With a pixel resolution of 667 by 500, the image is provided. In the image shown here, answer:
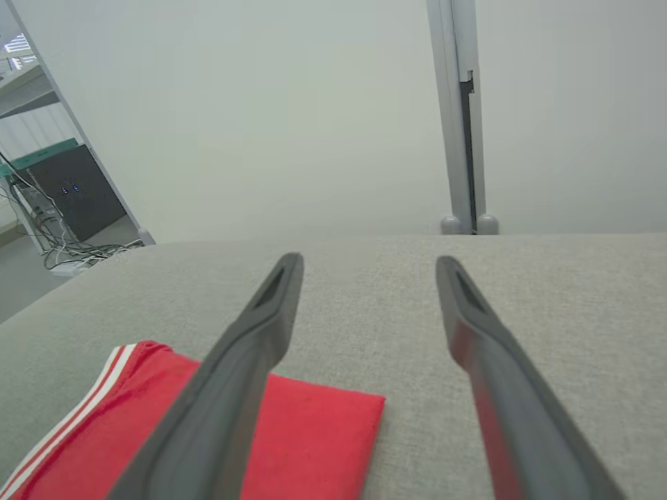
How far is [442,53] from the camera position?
0.518 meters

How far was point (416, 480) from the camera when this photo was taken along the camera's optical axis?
0.568ft

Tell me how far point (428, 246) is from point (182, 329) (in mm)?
271

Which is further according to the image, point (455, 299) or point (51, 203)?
point (51, 203)

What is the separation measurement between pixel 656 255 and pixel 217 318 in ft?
1.359

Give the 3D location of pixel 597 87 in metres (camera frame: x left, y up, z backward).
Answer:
(-0.386, 0.241, -0.447)

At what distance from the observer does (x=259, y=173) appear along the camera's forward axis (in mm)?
820

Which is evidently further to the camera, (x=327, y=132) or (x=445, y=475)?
(x=327, y=132)

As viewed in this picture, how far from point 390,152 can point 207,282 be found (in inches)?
15.99

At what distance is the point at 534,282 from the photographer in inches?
10.87

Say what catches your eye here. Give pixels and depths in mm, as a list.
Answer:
- garment (319,438): 192 mm

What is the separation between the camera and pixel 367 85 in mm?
598

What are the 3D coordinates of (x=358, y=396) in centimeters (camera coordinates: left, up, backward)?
(-1.6, -9.1, -21.2)

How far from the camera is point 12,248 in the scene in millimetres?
2172

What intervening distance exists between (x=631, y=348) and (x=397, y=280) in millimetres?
191

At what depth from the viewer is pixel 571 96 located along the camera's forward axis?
46.7cm

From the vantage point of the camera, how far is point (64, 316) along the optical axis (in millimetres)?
463

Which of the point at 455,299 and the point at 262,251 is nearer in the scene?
the point at 455,299
